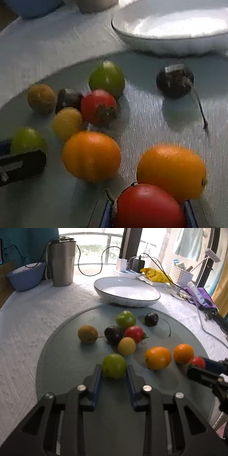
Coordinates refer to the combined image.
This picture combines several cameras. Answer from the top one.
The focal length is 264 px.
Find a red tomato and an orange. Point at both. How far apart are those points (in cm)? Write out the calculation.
Red tomato: at (148, 217), depth ≈ 10.5 cm
Orange: at (172, 172), depth ≈ 12.8 cm
Gap in the image plane ≈ 2.0 cm
Depth gap = 12.8 - 10.5 = 2.3 cm
Distance = √(gap in the image plane² + depth gap²) = √(2.0² + 2.3²) = 3.0 cm
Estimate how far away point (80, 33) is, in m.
0.35
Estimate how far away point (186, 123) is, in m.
0.19
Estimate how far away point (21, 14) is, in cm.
44.5
